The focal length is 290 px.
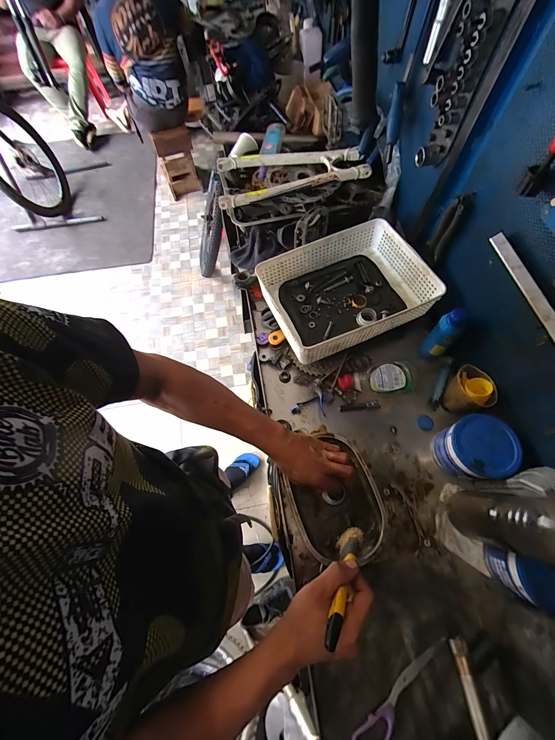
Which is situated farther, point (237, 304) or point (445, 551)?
point (237, 304)

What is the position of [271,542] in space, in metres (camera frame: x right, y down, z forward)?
(-0.024, 0.726, 1.206)

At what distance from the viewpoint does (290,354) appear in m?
0.678

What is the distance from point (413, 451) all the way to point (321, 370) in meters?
0.248

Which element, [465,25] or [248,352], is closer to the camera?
[465,25]

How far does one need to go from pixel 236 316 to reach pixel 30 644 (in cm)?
166.3

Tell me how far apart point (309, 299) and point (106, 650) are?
2.032 ft

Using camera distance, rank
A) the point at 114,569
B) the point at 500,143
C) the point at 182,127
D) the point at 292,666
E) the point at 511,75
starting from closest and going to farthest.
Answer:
the point at 114,569, the point at 292,666, the point at 511,75, the point at 500,143, the point at 182,127

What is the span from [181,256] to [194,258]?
8.9 centimetres

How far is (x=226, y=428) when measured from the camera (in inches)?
18.46

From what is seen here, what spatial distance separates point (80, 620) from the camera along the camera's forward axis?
0.195 meters

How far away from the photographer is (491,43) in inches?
16.18

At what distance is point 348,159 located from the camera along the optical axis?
72.6cm

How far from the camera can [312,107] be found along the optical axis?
0.955 m

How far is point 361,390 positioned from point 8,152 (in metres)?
2.707

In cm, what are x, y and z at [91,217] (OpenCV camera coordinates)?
(-134.1, -110.2, 207.3)

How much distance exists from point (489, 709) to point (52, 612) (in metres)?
0.612

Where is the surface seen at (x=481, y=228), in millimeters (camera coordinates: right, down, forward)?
(368, -256, 518)

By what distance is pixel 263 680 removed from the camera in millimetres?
325

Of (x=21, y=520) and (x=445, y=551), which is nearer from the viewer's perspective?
(x=21, y=520)

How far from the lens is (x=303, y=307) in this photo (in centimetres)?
66.2

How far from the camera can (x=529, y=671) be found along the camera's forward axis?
37.1 centimetres

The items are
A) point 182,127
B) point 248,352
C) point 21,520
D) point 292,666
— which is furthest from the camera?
point 182,127
